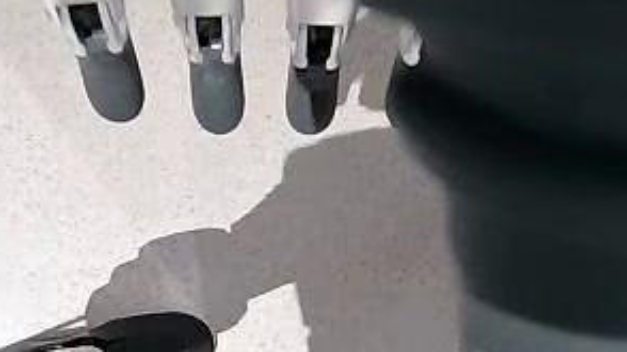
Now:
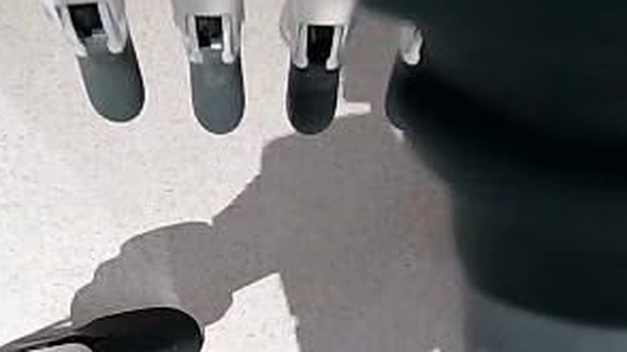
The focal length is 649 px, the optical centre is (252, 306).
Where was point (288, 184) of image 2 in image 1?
[308, 195]
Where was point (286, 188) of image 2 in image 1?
[305, 199]
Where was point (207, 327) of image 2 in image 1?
[220, 334]
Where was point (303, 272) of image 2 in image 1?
[319, 283]
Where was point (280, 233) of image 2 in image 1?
[297, 243]
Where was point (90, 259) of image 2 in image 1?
[107, 261]
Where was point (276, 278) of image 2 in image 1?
[291, 288]
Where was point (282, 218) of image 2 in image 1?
[300, 229]
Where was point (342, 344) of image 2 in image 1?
out of view
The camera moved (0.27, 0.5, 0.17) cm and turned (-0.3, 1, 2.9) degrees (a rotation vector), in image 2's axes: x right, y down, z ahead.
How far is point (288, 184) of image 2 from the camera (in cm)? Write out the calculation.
In image 1: (308, 195)
Lens distortion: small
Corrected for the turn = (308, 195) rotated by (0.3, -1, -2.9) degrees = (291, 189)
Disparity in y = 189 - 184 = 5 px, too small to triangulate
Depth ≈ 66.8 cm
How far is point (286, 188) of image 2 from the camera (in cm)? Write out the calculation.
In image 1: (305, 199)
Lens distortion: small
Corrected for the turn = (305, 199) rotated by (0.3, -1, -2.9) degrees = (288, 193)
Disparity in y = 193 - 188 = 5 px, too small to triangulate
Depth ≈ 66.7 cm
